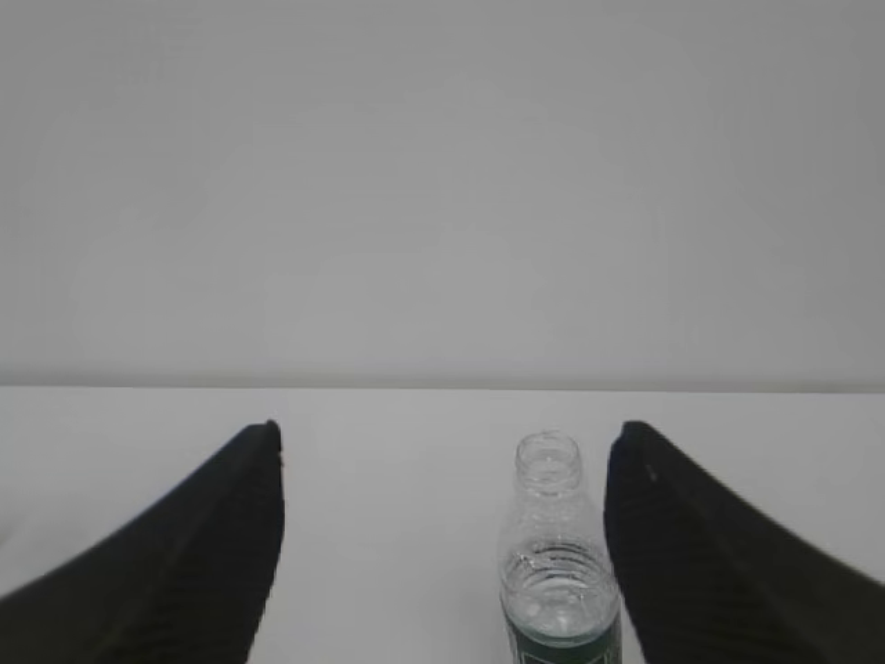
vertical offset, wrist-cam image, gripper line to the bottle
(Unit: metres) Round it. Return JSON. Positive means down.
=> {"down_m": 0.18}
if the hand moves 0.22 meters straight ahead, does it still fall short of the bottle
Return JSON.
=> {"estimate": false}
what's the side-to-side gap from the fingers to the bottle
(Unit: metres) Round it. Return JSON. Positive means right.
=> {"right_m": 0.06}
